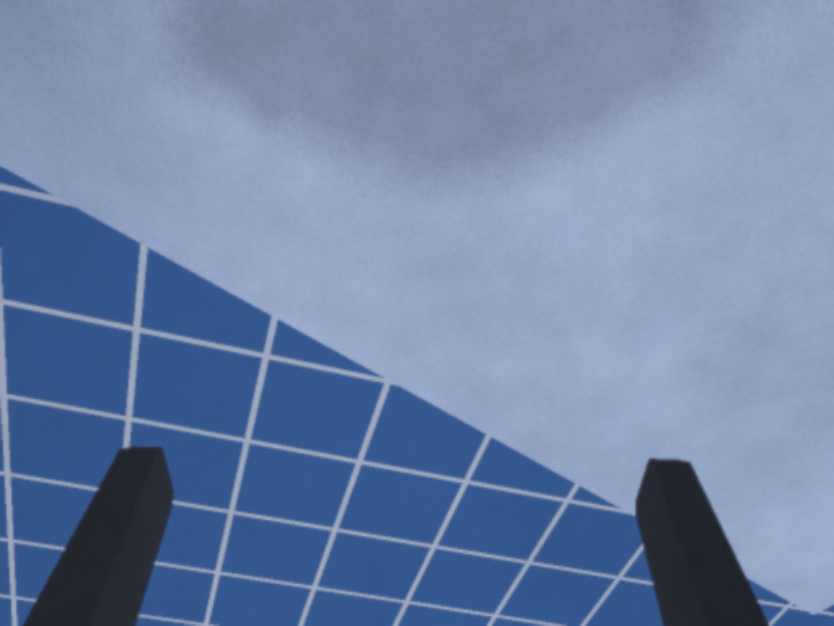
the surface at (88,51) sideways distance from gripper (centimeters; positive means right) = -6.7
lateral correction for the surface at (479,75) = right
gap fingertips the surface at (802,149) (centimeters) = 12.9
